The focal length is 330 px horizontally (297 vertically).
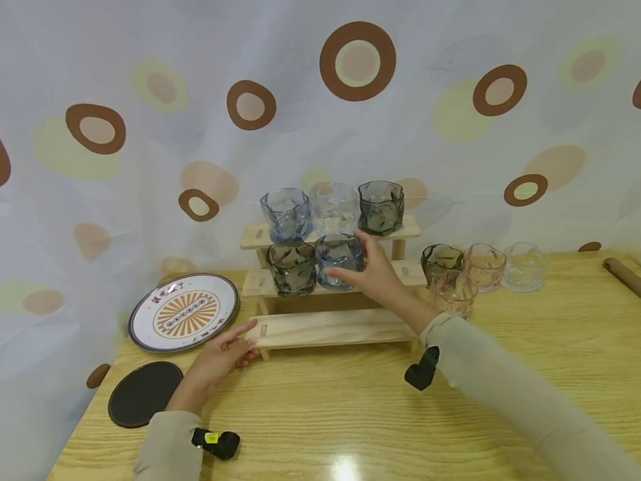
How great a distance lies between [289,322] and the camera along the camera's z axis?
0.548 metres

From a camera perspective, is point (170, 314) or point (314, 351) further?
point (170, 314)

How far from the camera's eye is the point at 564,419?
294mm

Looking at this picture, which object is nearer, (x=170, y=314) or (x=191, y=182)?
(x=191, y=182)

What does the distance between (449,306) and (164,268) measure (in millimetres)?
581

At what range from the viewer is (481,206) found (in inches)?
23.78

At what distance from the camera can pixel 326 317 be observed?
1.798 ft

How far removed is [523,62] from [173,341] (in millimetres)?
720

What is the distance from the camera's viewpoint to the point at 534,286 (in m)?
0.606

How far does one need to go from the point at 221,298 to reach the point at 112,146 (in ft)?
1.118

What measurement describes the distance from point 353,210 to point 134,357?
1.521ft

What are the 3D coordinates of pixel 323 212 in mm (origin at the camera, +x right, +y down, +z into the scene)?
(6, -49, 533)

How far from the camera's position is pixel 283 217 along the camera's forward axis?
0.538 m

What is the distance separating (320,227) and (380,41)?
29.6 centimetres

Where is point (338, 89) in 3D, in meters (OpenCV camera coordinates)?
(0.025, -0.234, 0.462)

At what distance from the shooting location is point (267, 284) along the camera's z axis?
0.546 m

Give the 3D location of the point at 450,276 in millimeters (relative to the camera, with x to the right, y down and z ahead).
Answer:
(237, 73, 593)

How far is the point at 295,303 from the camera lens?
23.69 inches

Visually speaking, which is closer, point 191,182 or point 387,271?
point 387,271

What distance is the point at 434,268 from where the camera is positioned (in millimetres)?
632

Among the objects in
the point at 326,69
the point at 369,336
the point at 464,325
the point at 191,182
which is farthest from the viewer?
the point at 191,182

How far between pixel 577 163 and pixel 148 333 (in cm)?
81.0

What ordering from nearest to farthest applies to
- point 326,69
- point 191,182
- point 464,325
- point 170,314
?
point 464,325
point 326,69
point 191,182
point 170,314
